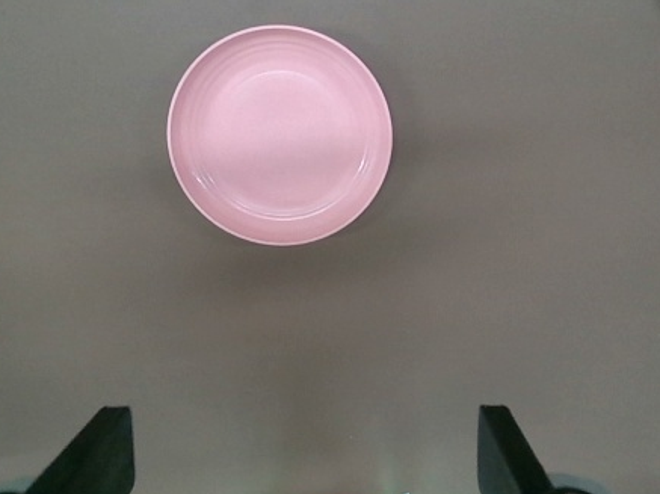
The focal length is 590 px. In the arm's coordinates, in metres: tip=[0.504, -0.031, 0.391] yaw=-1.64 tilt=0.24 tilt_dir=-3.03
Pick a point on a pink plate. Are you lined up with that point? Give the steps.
Pink plate: at (281, 133)
Where the gripper would land: (312, 128)
Gap right in the image ≈ -0.029 m
Gap up in the image ≈ -0.005 m
Image right, in the arm's axes = (cos(yaw), sin(yaw)) = (cos(-1.64), sin(-1.64)) = (-0.069, -0.998)
Image up, in the arm's axes = (-sin(yaw), cos(yaw)) = (0.998, -0.069)
Move = gap right × image right + gap up × image up = -0.029 × (-0.069, -0.998) + (-0.005) × (0.998, -0.069) = (-0.003, 0.029) m
Target = tip + move = (0.504, -0.031) + (-0.003, 0.029) = (0.501, -0.002) m
Length of the move = √((-0.003)² + 0.029²) = 0.029 m
Lined up (within 0.02 m)? 0.029 ≥ 0.02, so no
